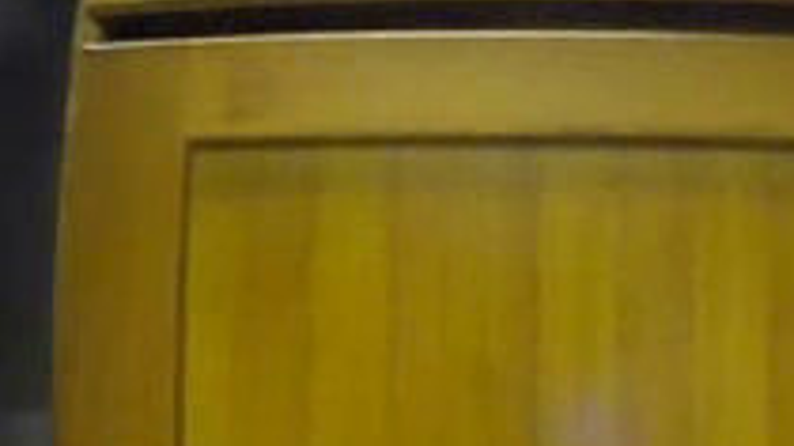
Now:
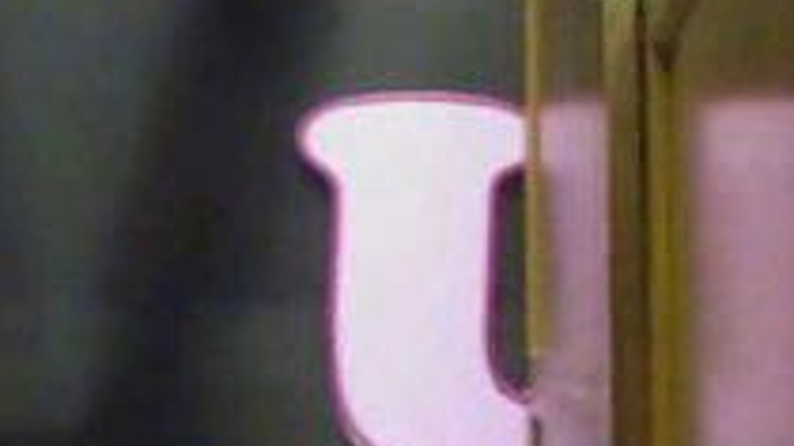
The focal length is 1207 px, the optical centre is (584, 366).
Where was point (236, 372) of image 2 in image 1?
out of view
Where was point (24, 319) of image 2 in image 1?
out of view
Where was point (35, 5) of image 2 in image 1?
out of view
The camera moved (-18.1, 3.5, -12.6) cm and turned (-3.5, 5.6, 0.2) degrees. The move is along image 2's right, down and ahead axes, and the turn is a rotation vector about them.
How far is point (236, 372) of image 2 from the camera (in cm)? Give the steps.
In image 1: out of view, so can't triangulate
Depth ≈ 72.3 cm
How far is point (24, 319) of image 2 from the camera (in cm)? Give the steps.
In image 1: out of view, so can't triangulate
Depth ≈ 61.3 cm
